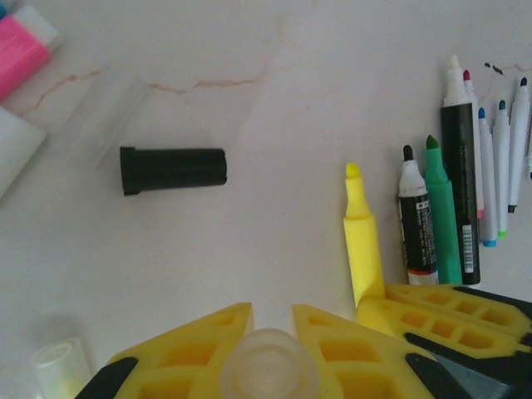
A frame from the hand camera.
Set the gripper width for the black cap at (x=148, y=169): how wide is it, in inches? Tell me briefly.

The width of the black cap at (x=148, y=169) is 0.5 inches.

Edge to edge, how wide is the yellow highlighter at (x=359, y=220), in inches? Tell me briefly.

The real-world width of the yellow highlighter at (x=359, y=220) is close to 0.6 inches.

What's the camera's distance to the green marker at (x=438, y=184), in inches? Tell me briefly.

The camera sees the green marker at (x=438, y=184) at a depth of 7.0 inches.

